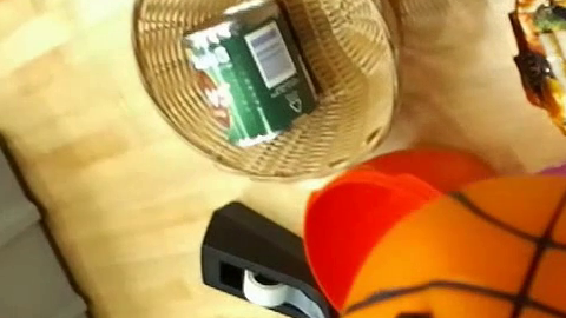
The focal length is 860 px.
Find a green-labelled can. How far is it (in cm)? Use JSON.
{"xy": [242, 50], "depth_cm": 52.0}
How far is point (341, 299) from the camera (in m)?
0.591
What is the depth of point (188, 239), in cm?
79.0
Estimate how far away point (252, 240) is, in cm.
68.3
